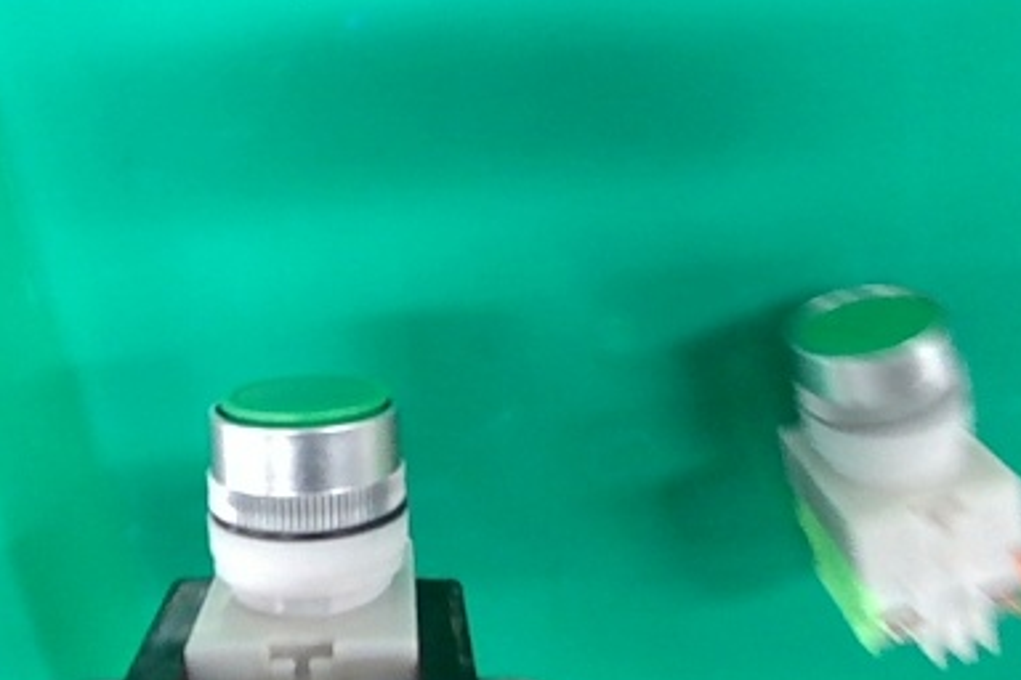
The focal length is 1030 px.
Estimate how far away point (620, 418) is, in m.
0.21
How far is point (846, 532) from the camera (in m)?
0.19
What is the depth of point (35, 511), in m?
0.20
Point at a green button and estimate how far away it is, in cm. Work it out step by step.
Pixel: (283, 402)
Opposite edges: (222, 402), (389, 402)
Span in the image = 389 − 222 = 167 px
Physical span ≈ 2.4 cm
Distance from the camera = focal length × physical span ÷ span in the image = 1030 × 2.4 ÷ 167 = 14.8 cm
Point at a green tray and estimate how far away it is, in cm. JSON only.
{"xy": [466, 25], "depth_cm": 18.7}
